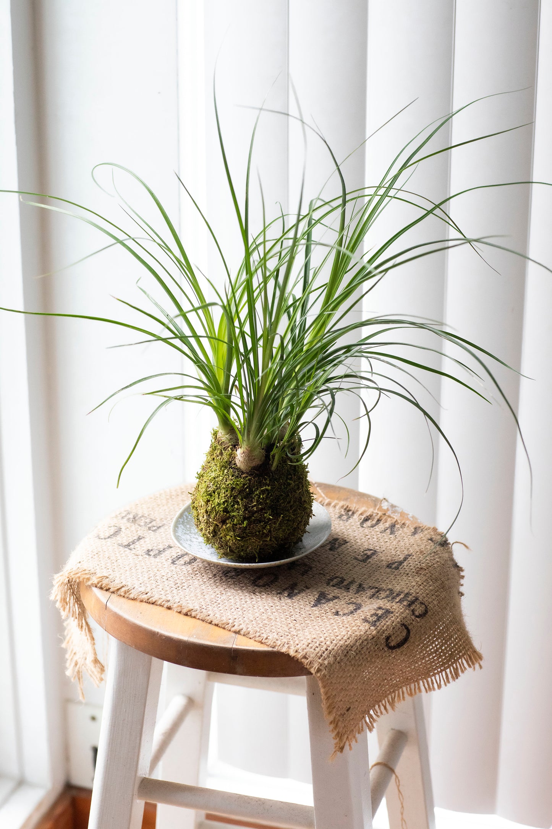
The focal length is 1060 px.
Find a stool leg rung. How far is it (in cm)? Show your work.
Position in the image: (386, 770)
Edges: (371, 812), (398, 730)
Size in pixels = √((398 − 371)² + (812 − 730)²) = 86 px
True size ≈ 8.2 cm
Depth = focal length × true size / size in pixels = 1060 × 8.2 / 86 = 101.1 cm
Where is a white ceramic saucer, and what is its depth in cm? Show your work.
Position in the image: (210, 554)
Edges: (174, 540), (327, 535)
Size in pixels = √((327 − 174)² + (540 − 535)²) = 153 px
True size ≈ 13.7 cm
Depth = focal length × true size / size in pixels = 1060 × 13.7 / 153 = 94.9 cm
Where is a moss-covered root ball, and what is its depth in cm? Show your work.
Position in the image: (250, 506)
Edges: (199, 481), (305, 529)
Size in pixels = √((305 − 199)² + (529 − 481)²) = 116 px
True size ≈ 9.8 cm
Depth = focal length × true size / size in pixels = 1060 × 9.8 / 116 = 89.6 cm
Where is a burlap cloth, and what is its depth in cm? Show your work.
Position in the image: (297, 604)
Edges: (68, 564), (466, 631)
Size in pixels = √((466 − 68)² + (631 − 564)²) = 404 px
True size ≈ 33.5 cm
Depth = focal length × true size / size in pixels = 1060 × 33.5 / 404 = 87.9 cm
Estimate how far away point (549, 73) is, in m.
1.079
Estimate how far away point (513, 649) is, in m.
1.243
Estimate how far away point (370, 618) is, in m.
0.843
